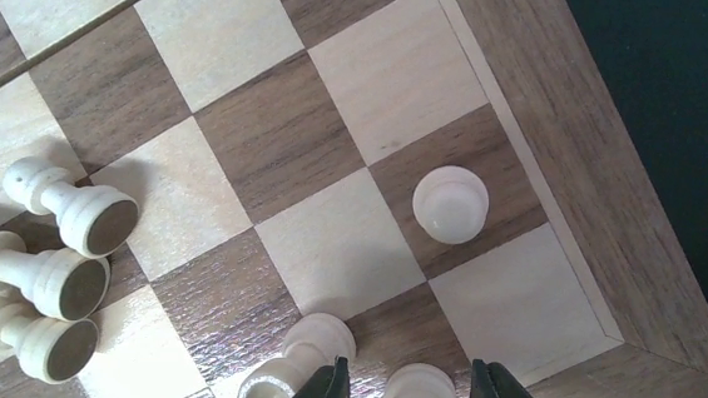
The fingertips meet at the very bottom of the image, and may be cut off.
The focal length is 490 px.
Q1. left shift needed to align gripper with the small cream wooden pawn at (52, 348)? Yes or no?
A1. Yes

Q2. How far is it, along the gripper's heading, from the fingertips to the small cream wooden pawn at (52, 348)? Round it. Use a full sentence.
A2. Along the gripper's pointing direction, the small cream wooden pawn at (52, 348) lies ahead of the fingertips by 0.01m.

